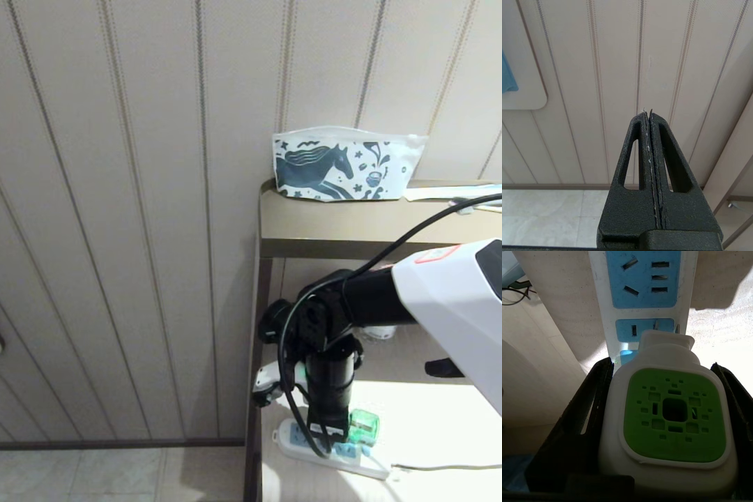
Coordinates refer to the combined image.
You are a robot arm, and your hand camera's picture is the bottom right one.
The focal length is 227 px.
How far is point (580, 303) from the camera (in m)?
0.17
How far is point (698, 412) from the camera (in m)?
0.09
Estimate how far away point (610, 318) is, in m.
0.14
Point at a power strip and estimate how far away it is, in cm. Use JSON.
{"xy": [645, 286], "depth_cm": 12.5}
